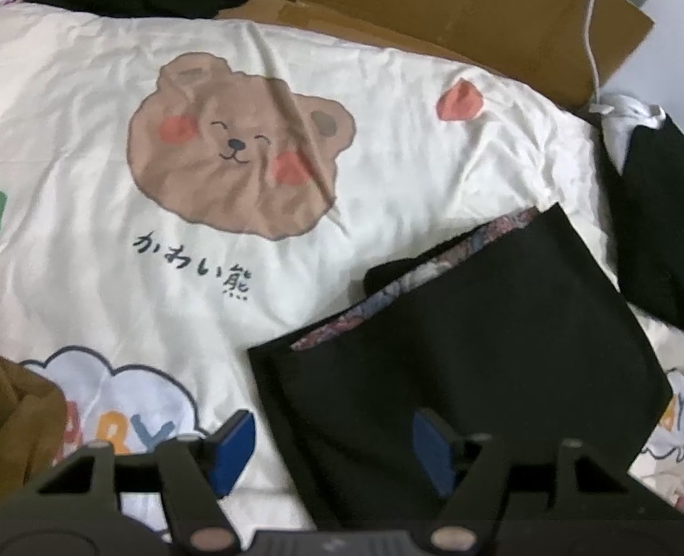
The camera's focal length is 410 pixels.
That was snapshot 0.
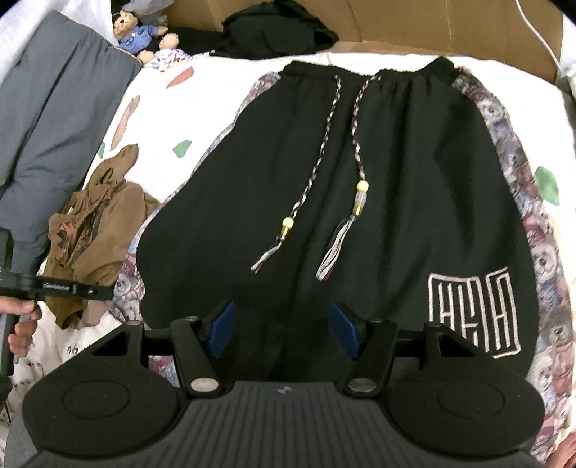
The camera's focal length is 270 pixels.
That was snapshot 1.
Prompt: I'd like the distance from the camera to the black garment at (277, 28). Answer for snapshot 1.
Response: ~17.9 inches.

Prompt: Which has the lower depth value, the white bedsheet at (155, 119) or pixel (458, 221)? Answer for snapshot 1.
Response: Pixel (458, 221).

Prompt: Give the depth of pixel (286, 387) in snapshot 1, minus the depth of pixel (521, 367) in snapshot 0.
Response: -8.8 inches.

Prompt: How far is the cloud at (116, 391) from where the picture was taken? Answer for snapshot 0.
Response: ~9.3 inches.

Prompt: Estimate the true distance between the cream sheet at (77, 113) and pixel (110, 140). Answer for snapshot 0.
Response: ~2.3 inches.

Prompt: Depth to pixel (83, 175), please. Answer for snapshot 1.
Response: ~22.2 inches.

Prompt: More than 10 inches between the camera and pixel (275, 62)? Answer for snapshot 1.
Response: Yes.

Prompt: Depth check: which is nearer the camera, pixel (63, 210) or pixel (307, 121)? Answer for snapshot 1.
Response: Pixel (307, 121).

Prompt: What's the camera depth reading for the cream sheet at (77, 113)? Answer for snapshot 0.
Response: ~12.1 inches.

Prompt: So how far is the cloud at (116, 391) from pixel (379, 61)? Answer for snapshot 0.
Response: ~16.0 inches.

